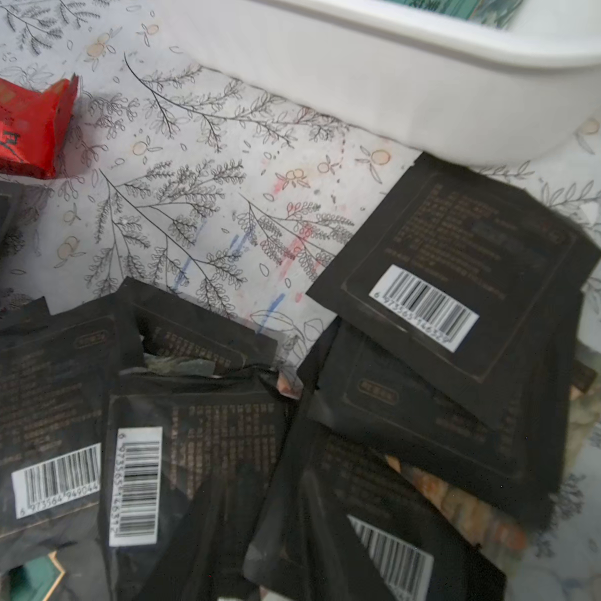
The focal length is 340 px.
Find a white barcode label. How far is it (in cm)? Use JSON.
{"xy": [135, 497], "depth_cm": 12.8}
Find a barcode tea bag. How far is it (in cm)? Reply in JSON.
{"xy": [459, 274], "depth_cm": 12.9}
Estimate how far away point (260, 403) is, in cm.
13.7
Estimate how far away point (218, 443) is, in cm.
13.3
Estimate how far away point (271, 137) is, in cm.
18.2
